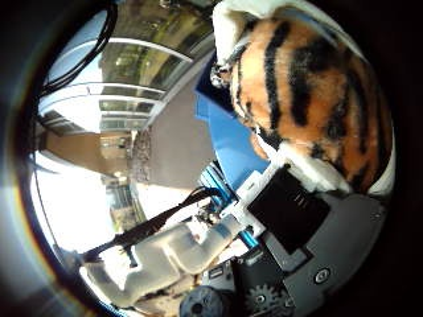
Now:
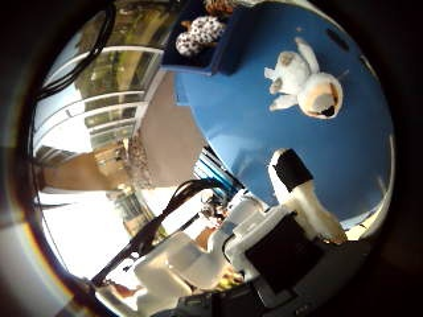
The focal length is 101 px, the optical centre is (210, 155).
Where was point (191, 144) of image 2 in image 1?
[198, 154]
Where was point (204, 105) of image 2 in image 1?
[222, 131]
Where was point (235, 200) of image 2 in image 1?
[229, 209]
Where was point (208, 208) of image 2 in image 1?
[202, 213]
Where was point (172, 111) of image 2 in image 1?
[187, 118]
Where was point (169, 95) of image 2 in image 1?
[189, 103]
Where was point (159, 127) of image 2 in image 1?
[170, 129]
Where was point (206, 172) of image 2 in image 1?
[210, 182]
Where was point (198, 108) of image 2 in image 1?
[217, 132]
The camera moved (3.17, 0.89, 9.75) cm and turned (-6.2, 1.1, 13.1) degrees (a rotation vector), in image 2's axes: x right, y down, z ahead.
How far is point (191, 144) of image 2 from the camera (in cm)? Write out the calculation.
In image 1: (198, 154)
Lens distortion: small
Corrected for the turn = (198, 154) rotated by (6.2, -1.1, -13.1) degrees = (195, 146)
Shift in x = 195 - 191 = 4 px, too small to triangulate
Depth by eye ~ 163.4 cm
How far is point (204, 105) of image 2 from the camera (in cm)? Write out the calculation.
In image 1: (222, 131)
Lens distortion: too large to triangulate
Depth by eye ~ 30.0 cm
